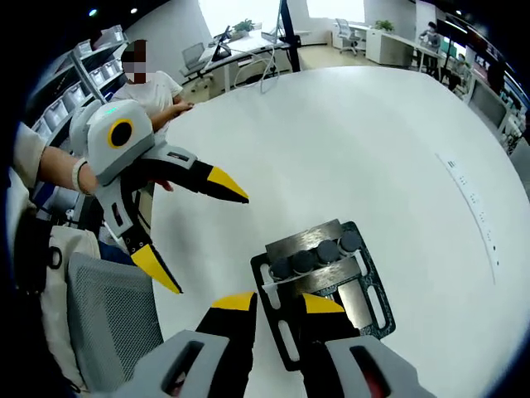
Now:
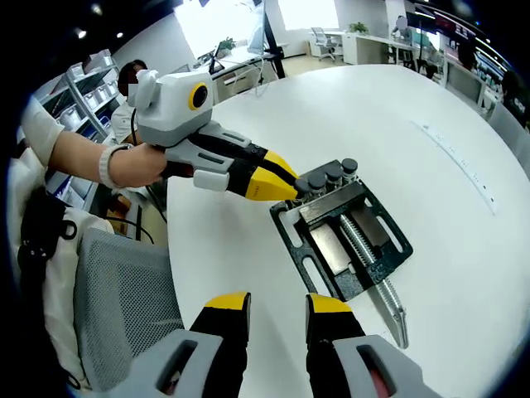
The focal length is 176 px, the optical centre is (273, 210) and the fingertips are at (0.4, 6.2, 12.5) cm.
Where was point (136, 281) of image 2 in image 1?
[122, 303]
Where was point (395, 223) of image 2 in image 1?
[384, 295]
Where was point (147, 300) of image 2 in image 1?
[133, 322]
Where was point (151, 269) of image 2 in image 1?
[135, 291]
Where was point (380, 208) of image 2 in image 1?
[374, 276]
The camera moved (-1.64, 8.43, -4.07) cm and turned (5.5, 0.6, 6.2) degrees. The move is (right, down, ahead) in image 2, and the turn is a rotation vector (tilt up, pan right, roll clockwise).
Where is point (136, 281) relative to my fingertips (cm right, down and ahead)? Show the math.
Same point in image 1: (122, 303)
Lens distortion: too large to triangulate
Depth by eye ≈ 19.6 cm
Right of the camera ≈ -21.6 cm
Down from the camera ≈ 11.1 cm
Offset = (right, down, depth) - fingertips = (-21.6, 11.1, 19.6) - (0.4, 6.2, 12.5) = (-22.0, 4.9, 7.1) cm
Between the fingers? no
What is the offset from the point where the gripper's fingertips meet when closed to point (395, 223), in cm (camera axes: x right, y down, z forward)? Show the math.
Same point in image 1: (384, 295)
Lens distortion: too large to triangulate
Depth by eye ≈ 18.8 cm
Right of the camera ≈ 15.7 cm
Down from the camera ≈ 1.7 cm
Offset = (right, down, depth) - fingertips = (15.7, 1.7, 18.8) - (0.4, 6.2, 12.5) = (15.3, -4.5, 6.3) cm
Between the fingers? no
